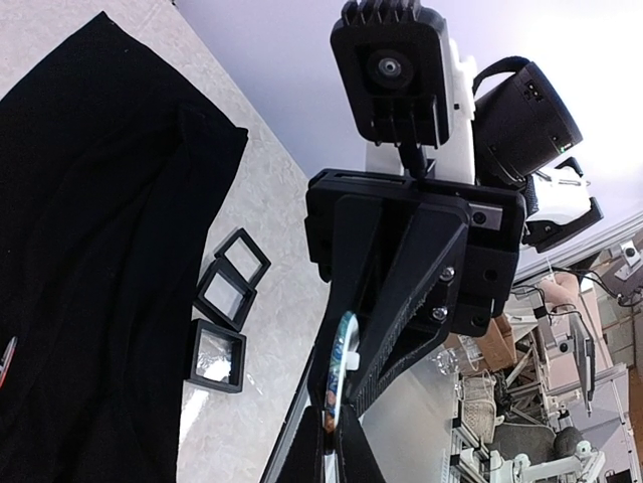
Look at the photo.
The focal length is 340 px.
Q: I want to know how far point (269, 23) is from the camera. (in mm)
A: 618 millimetres
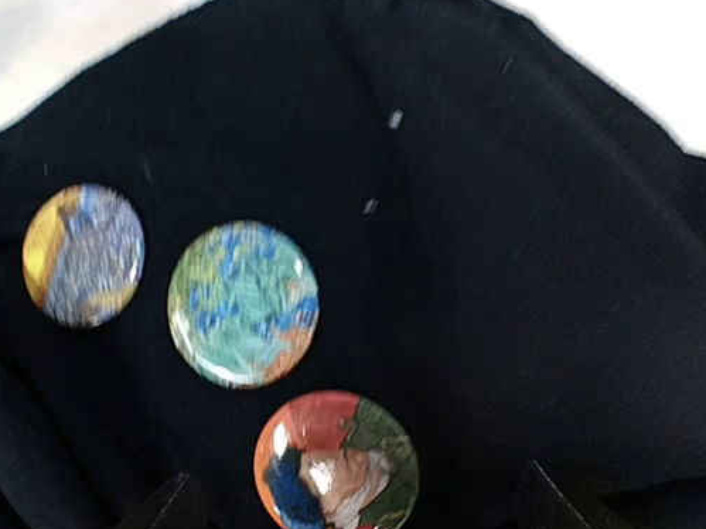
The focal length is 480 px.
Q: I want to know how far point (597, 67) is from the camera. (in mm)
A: 145 millimetres
